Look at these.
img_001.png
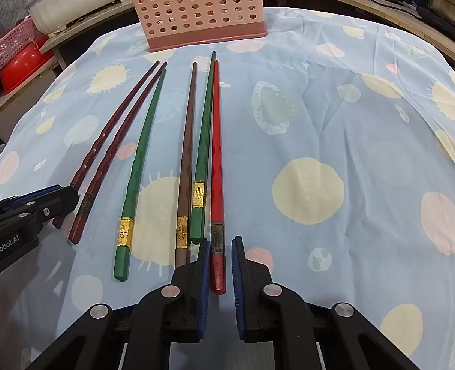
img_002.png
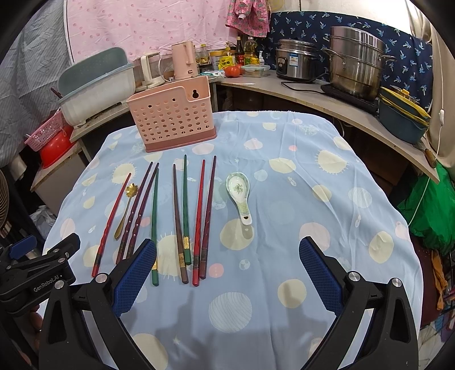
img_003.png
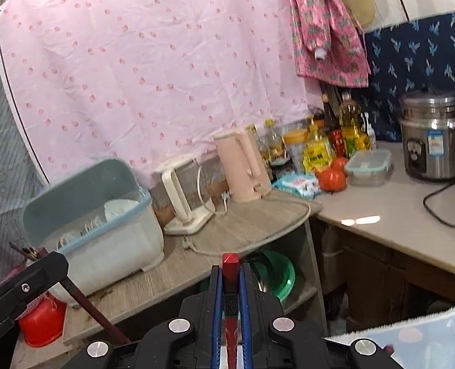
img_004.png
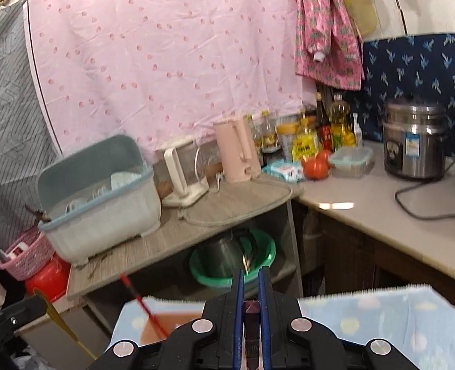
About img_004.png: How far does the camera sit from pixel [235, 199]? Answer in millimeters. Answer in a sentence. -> By my estimate, pixel [235, 199] is 857 millimeters from the camera.
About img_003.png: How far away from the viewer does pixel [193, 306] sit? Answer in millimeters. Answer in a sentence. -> Relative to the camera, pixel [193, 306] sits at a depth of 88 millimeters.
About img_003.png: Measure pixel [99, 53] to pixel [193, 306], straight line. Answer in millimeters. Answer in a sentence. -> From pixel [99, 53] to pixel [193, 306] it is 919 millimeters.
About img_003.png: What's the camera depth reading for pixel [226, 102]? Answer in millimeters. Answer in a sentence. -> The depth at pixel [226, 102] is 987 millimeters.
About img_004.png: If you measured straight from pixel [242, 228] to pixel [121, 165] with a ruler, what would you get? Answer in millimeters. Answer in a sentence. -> distance from pixel [242, 228] to pixel [121, 165] is roughly 504 millimeters
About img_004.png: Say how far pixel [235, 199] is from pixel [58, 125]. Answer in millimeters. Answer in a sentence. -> The direct distance between pixel [235, 199] and pixel [58, 125] works out to 722 millimeters.
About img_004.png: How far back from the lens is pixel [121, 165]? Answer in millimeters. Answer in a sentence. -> The depth of pixel [121, 165] is 868 millimeters.
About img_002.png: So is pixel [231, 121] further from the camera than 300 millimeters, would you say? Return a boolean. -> True
